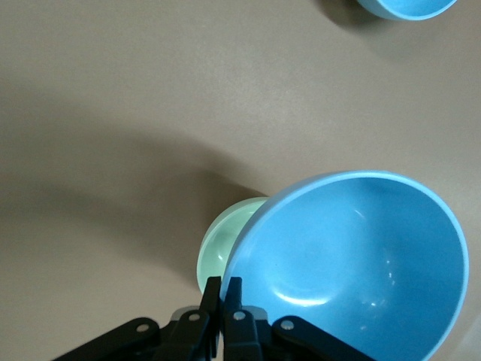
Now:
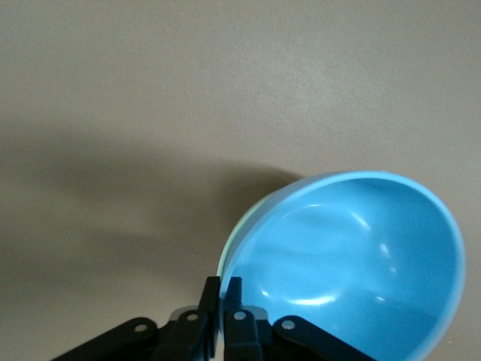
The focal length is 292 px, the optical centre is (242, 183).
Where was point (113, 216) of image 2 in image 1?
[118, 201]
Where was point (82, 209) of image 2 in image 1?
[94, 193]
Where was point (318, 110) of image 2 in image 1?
[277, 145]
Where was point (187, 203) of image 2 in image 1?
[175, 198]
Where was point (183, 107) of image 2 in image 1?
[184, 129]
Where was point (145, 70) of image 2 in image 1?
[161, 99]
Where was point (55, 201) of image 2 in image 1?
[74, 185]
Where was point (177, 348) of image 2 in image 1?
on the gripper
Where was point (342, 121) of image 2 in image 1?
[292, 155]
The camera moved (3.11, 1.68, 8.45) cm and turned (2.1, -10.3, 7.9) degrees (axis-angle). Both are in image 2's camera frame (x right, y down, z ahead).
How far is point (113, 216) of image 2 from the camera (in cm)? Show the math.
In image 1: (118, 201)
Lens distortion: small
Without the rotation = (118, 201) rotated by (-2.1, 10.3, -7.9) degrees = (180, 223)
Disparity in x = 180 - 113 = 67 px
Pixels from centre = 180 - 242 = -62 px
Depth = (focal length * move right - pixels from centre * move ahead) / disparity = (292 * 3.11 - (-62) * 8.45) / 67 = (908.12 - (-523.9)) / 67 = 1432.02 / 67 = 21.4 cm
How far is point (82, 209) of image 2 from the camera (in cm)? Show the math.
In image 1: (94, 193)
Lens distortion: small
Without the rotation = (94, 193) rotated by (-2.1, 10.3, -7.9) degrees = (158, 218)
Disparity in x = 158 - 82 = 76 px
Pixels from centre = 158 - 242 = -84 px
Depth = (focal length * move right - pixels from centre * move ahead) / disparity = (292 * 3.11 - (-84) * 8.45) / 76 = (908.12 - (-709.8)) / 76 = 1617.92 / 76 = 21.3 cm
